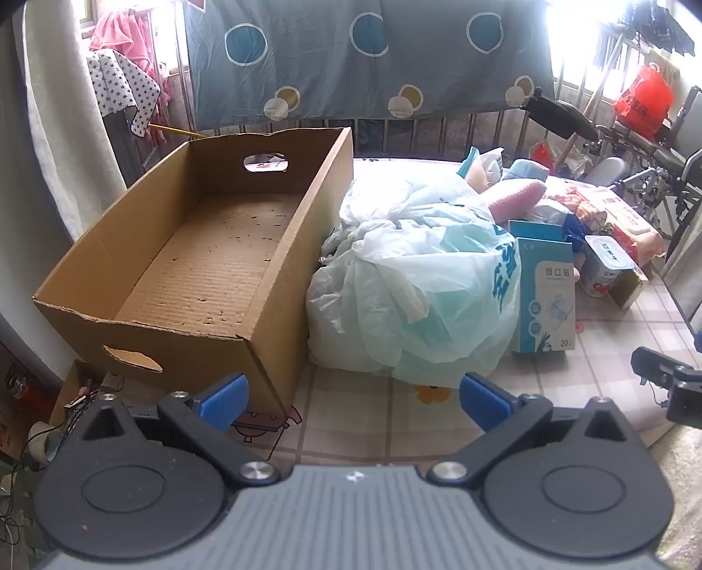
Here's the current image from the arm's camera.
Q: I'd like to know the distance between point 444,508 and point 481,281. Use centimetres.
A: ~16.3 cm
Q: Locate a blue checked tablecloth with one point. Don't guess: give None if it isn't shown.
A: None
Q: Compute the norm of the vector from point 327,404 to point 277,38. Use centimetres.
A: ~150.3 cm
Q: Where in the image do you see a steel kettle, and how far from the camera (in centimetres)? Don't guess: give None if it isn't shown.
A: None
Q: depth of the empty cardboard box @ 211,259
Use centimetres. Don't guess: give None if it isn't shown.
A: ~41.4 cm
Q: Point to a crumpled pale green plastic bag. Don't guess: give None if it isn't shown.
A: 421,281
